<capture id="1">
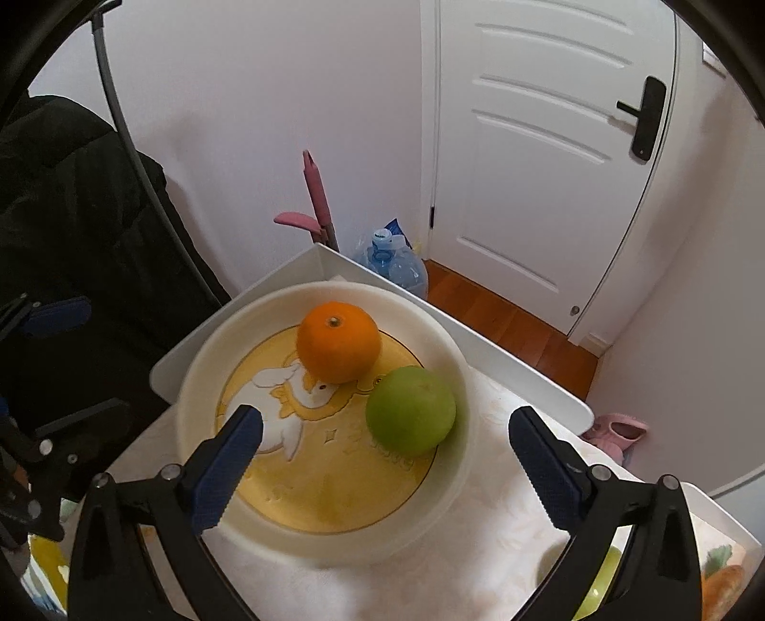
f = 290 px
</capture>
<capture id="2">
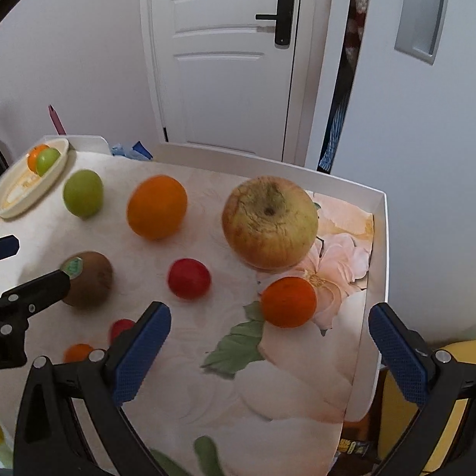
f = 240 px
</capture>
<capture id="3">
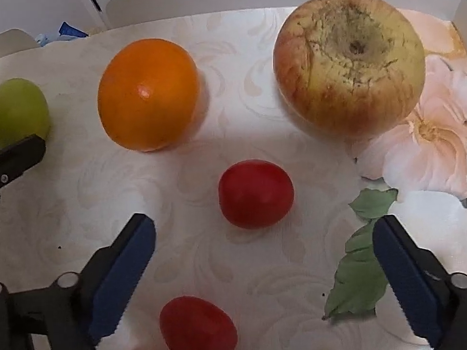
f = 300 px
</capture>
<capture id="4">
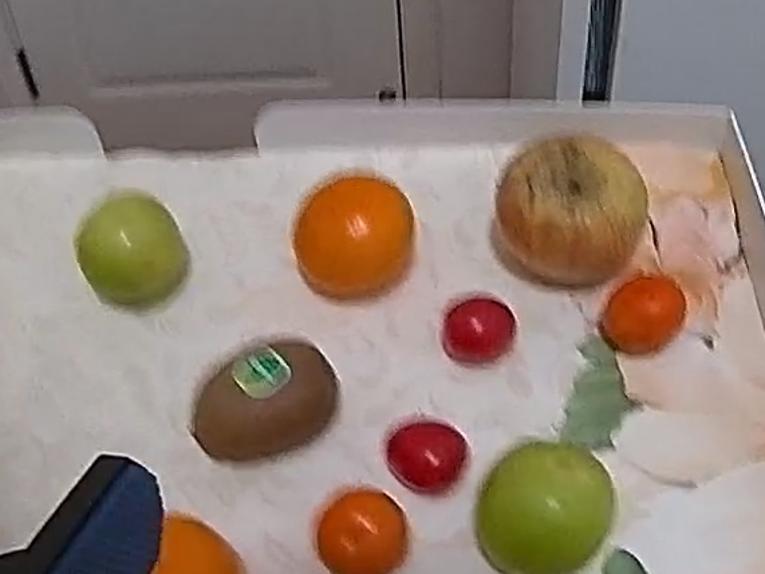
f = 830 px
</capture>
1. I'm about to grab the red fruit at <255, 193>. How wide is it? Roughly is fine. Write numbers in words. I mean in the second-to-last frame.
Three centimetres
